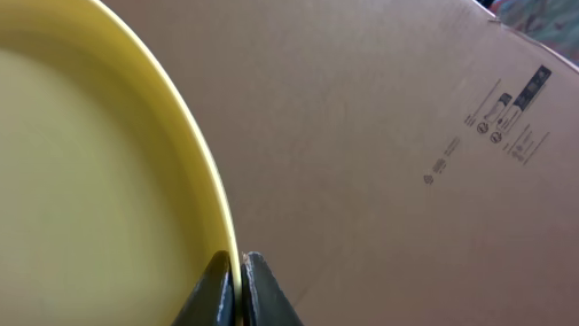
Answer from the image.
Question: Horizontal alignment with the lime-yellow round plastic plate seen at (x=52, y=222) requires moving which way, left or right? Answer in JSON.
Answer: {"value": "left"}

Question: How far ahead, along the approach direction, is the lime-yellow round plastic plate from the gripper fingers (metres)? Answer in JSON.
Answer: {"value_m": 0.039}

